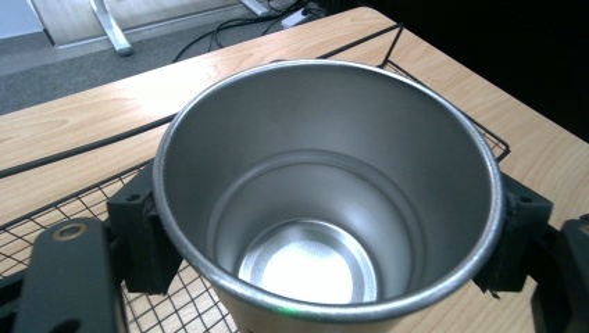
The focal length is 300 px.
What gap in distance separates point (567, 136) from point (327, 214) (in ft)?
1.41

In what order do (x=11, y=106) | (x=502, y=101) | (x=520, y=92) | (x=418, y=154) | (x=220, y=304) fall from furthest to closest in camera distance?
(x=11, y=106) > (x=520, y=92) > (x=502, y=101) > (x=220, y=304) > (x=418, y=154)

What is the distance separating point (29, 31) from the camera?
176.4cm

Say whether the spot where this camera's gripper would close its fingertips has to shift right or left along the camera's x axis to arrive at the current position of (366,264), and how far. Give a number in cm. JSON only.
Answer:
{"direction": "right", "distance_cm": 1.9}

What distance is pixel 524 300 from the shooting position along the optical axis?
25.4cm

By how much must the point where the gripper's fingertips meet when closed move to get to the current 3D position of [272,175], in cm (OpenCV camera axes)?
(-1.8, 0.1, 0.5)

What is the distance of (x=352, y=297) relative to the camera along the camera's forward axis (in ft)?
0.37

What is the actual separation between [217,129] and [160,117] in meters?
0.28

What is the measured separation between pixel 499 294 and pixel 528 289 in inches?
1.15

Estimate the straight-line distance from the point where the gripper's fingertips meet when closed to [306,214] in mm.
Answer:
30

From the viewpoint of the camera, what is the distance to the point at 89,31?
181.0 centimetres

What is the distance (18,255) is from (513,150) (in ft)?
1.66

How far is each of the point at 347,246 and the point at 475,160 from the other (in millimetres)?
69

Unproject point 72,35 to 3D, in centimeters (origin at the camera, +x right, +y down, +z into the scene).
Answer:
(-131.8, -78.2, 177.6)

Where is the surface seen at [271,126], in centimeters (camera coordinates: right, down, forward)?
(-0.8, -1.3, 10.2)

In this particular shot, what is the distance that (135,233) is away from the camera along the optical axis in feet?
0.23

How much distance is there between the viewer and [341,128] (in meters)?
0.10

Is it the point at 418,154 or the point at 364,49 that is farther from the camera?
the point at 364,49

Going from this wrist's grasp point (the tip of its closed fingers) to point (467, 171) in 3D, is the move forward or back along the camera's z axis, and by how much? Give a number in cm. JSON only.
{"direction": "back", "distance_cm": 3.3}

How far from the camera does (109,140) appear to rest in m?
0.16

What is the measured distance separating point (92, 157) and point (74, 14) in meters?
2.11

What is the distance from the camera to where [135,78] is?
37.7 centimetres

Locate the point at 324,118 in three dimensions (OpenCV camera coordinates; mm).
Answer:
(10, -17, 104)

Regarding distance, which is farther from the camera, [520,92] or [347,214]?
[520,92]

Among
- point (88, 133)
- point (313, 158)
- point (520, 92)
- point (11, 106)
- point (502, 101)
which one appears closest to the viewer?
point (313, 158)

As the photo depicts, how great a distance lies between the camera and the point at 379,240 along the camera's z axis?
118 mm

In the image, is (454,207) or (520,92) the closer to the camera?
(454,207)
